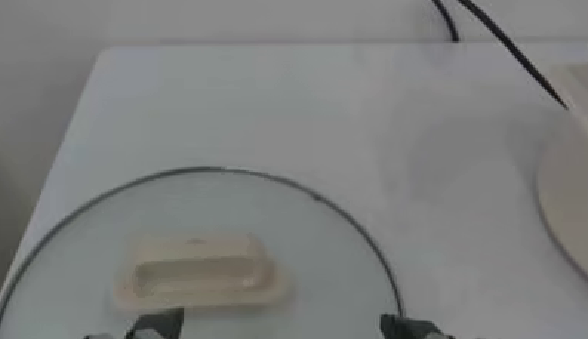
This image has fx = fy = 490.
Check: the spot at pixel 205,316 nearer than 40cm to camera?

yes

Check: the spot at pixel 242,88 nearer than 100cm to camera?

yes

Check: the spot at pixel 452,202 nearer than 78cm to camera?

yes

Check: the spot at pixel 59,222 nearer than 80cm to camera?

yes

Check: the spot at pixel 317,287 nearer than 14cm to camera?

no

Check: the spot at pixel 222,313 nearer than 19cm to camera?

no

